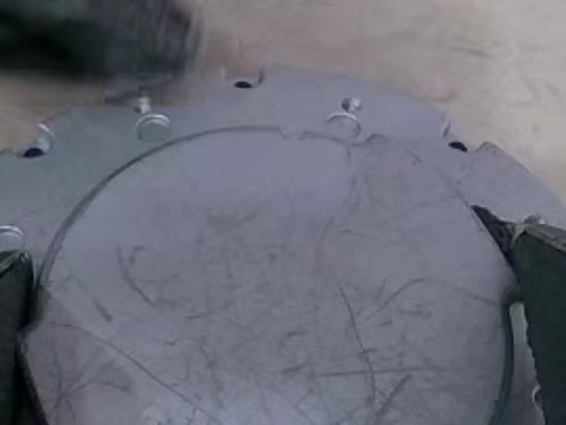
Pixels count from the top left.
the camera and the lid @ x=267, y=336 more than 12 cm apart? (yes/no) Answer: no
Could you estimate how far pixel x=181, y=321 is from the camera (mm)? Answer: 96 mm
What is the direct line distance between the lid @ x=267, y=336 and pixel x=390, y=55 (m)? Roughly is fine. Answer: 0.09 m
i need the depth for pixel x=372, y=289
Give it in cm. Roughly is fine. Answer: 10 cm
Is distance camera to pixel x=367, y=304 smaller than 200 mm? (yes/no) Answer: yes
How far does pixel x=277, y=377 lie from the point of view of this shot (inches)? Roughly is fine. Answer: 4 in
